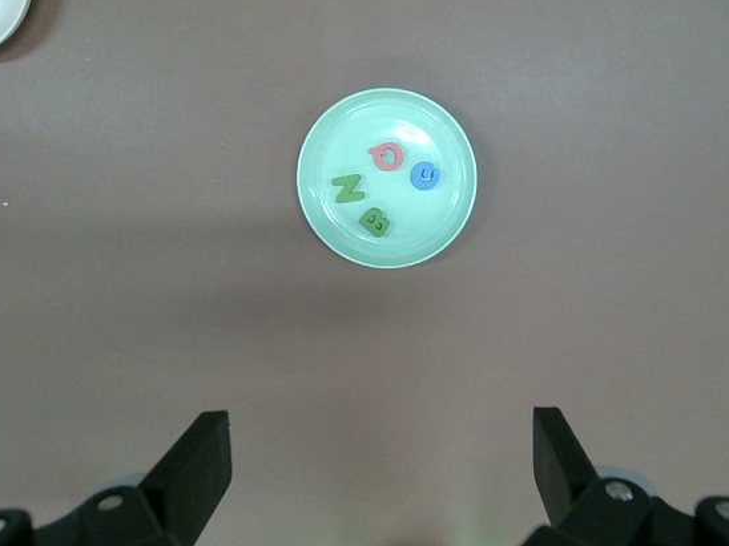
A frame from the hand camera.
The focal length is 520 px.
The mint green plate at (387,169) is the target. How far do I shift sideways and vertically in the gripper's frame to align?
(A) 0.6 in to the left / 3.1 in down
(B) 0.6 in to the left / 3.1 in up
(B)

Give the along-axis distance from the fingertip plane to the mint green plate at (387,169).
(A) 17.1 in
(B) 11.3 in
(A)

